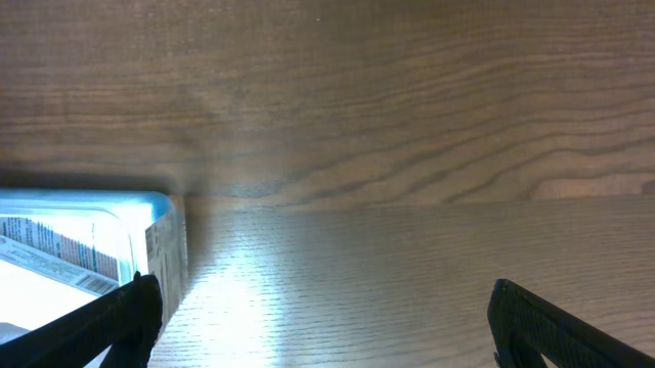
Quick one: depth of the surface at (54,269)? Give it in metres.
around 0.241 m

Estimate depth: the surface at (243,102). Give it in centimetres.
around 27.1 cm

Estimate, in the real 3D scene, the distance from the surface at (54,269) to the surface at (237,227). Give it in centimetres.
around 13.4 cm

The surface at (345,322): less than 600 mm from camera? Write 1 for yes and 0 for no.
1

